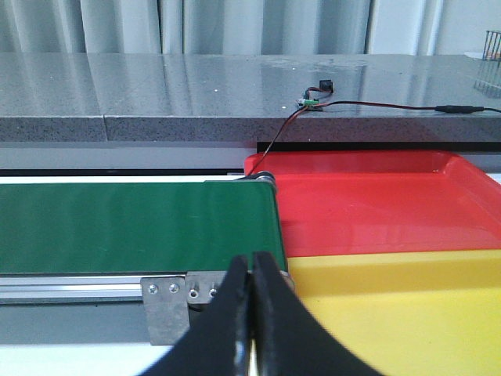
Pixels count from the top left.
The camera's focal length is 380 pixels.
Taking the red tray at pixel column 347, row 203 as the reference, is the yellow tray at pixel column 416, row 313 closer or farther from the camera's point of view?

closer

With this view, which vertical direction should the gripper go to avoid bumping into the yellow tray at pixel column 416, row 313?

up

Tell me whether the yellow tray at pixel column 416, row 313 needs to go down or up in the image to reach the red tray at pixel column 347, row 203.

up

